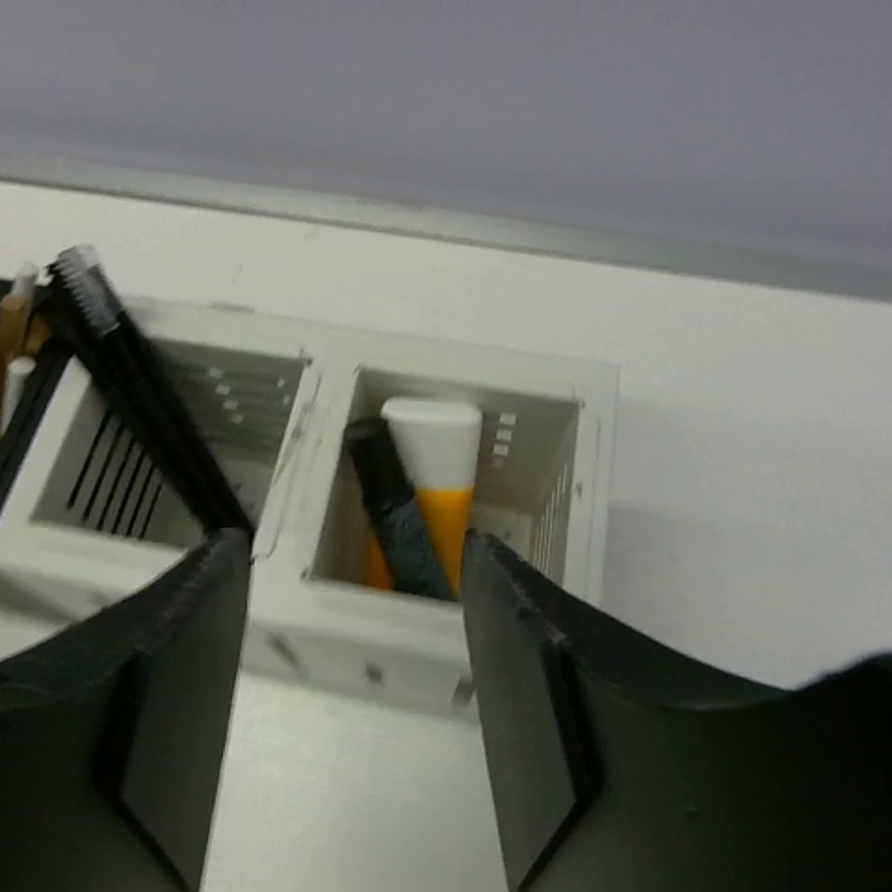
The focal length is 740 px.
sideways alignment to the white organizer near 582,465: right by 2.8 inches
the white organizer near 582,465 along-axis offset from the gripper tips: 2.4 inches
